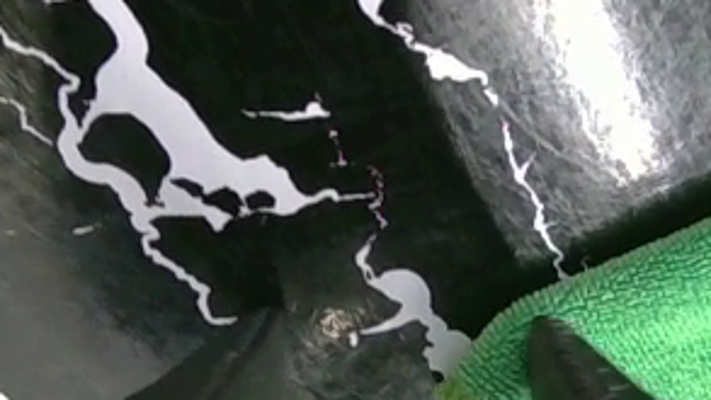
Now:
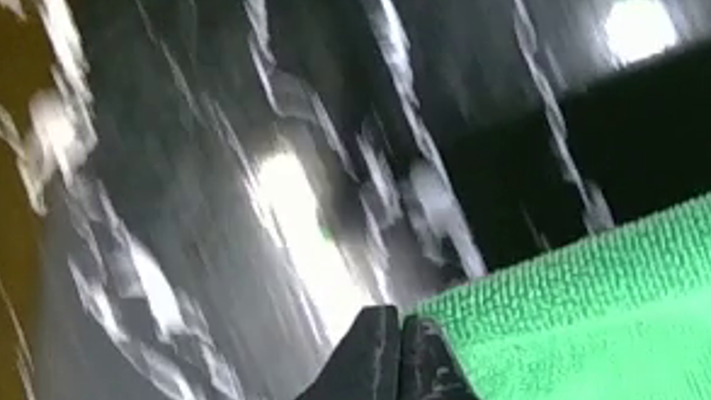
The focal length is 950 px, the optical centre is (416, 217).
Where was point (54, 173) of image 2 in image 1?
out of view
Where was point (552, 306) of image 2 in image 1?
moved
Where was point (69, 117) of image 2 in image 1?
out of view
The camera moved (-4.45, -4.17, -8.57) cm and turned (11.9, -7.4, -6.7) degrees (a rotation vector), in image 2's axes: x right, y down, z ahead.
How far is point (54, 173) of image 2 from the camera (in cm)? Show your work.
In image 1: out of view, so can't triangulate
Depth ≈ 20.2 cm
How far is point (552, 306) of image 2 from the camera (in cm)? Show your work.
In image 1: it moved, so can't triangulate
Depth ≈ 14.7 cm
